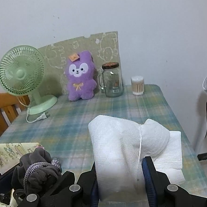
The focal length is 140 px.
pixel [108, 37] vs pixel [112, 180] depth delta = 552mm.
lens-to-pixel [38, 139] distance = 449mm.
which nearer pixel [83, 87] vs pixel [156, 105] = Pixel [156, 105].
